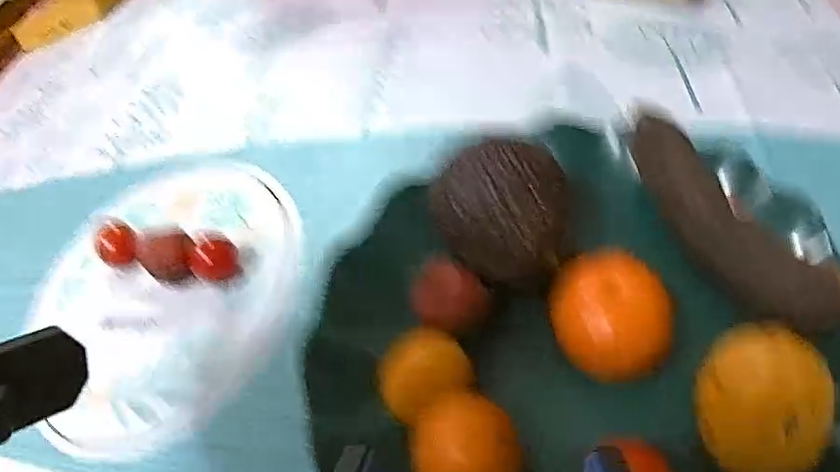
Q1. Is the orange fruit at (611, 306)'s center x pixel coordinate less than the small red tomato at (215, 255)'s?
A1. no

Q2. Hauling the small red tomato at (215, 255) over to the orange fruit at (611, 306), which side of the small red tomato at (215, 255) is the leading side, left or right?
A2. right

